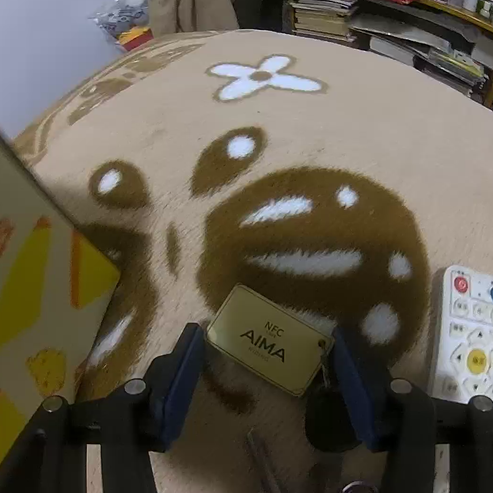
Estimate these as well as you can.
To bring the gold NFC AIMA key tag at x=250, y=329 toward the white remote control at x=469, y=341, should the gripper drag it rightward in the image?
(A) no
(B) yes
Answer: (B)
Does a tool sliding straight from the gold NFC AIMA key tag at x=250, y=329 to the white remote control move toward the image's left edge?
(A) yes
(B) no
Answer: (B)
